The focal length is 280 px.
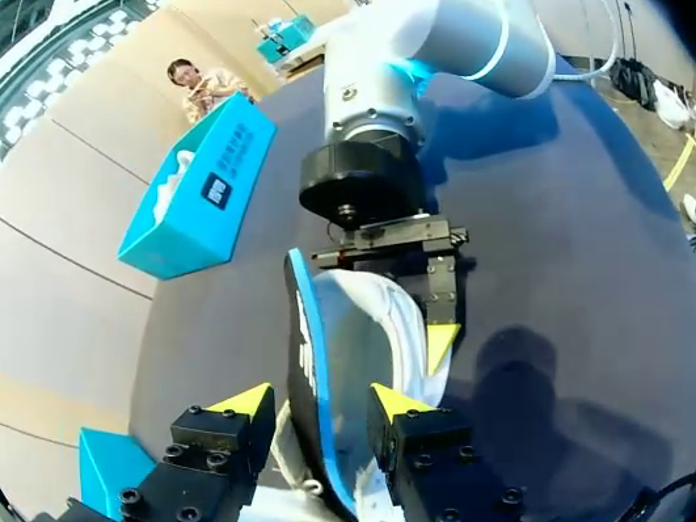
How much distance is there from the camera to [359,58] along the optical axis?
21.9cm

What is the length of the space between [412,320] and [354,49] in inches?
10.24

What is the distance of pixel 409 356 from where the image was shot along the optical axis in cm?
15.5

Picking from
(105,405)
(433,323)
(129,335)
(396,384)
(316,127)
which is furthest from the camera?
(129,335)

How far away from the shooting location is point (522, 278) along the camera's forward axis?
0.685ft

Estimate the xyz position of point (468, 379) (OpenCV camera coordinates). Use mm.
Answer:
(100, 94, 196)

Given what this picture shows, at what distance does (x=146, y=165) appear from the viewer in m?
1.592

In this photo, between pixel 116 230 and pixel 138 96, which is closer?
pixel 116 230

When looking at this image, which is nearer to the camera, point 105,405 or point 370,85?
point 370,85

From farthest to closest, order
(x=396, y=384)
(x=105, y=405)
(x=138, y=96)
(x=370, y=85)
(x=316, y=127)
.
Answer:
1. (x=138, y=96)
2. (x=105, y=405)
3. (x=316, y=127)
4. (x=370, y=85)
5. (x=396, y=384)

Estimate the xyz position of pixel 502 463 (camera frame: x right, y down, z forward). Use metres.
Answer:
(0.126, 0.152, 0.147)

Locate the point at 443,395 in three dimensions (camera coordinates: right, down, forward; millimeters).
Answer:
(81, 108, 199)

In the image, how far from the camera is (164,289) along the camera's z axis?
0.549 m

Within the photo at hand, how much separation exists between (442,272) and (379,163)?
8.5 cm

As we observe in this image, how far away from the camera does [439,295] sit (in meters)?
0.183

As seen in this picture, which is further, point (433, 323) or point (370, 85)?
point (370, 85)

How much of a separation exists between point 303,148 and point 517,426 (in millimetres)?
515

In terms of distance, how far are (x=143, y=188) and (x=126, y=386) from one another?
1.387 metres

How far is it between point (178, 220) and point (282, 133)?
0.330m

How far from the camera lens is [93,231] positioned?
119.4 centimetres

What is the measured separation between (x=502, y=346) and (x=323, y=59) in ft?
5.992

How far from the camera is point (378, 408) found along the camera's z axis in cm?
9.5

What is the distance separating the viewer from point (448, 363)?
0.204 metres
